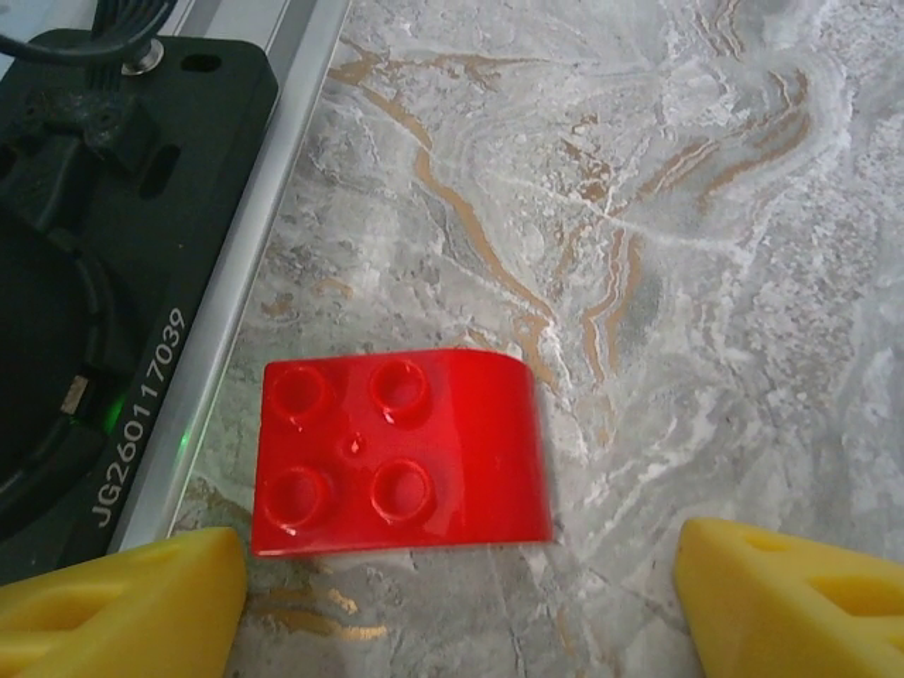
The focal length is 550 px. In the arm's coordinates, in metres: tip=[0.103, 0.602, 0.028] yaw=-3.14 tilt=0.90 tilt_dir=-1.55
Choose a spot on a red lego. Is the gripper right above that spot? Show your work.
Red lego: at (399, 452)
Going straight down, the gripper lands at: (460, 548)
Error right in the picture: about -0.009 m
Error up in the picture: about 0.013 m
Picture right, in the arm's axes = (cos(yaw), sin(yaw)) = (cos(-3.14), sin(-3.14)) = (-1.000, -0.002)
Picture up, in the arm's axes = (-sin(yaw), cos(yaw)) = (0.002, -1.000)
Move = error right * picture right + error up * picture up = -0.009 * (-1.000, -0.002) + 0.013 * (0.002, -1.000) = (0.009, -0.013) m
Goal = tip + move = (0.103, 0.602) + (0.009, -0.013) = (0.112, 0.589) m
Distance to move = sqrt(0.009^2 + (-0.013)^2) = 0.016 m
Lined up (within 0.02 m)? 0.016 < 0.02, so yes
